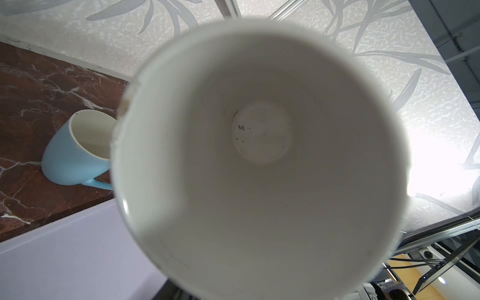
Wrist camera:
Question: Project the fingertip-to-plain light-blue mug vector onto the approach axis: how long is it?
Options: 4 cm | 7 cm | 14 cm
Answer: 14 cm

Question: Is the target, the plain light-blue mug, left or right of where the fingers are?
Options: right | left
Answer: left

